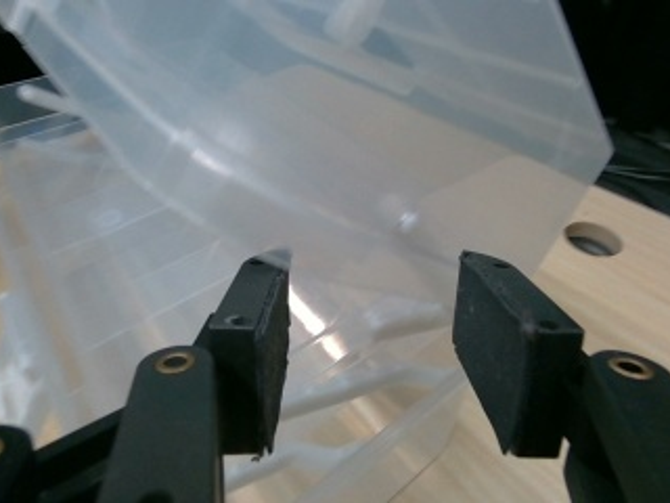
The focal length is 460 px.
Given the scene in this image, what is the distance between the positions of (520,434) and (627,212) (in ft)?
1.49

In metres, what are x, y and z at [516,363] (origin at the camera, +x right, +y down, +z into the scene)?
(0.030, 0.018, 0.075)

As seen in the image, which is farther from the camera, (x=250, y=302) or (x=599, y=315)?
(x=599, y=315)

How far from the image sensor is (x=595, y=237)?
0.43 m

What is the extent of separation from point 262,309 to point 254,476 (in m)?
0.22

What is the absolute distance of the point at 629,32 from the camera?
173.4 cm

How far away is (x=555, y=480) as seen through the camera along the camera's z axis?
0.26 meters

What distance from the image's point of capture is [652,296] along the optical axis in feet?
1.19

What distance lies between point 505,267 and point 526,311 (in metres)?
0.02

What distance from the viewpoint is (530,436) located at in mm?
74

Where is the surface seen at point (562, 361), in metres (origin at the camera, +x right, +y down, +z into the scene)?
(0.035, 0.017, 0.071)

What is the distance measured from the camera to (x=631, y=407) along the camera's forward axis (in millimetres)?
59

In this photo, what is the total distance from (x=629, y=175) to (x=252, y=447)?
1.97m

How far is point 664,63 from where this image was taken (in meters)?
1.72

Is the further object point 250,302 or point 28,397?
point 28,397

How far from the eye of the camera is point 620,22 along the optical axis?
5.689 feet

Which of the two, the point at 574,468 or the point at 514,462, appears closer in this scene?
the point at 574,468

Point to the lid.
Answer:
(409, 158)
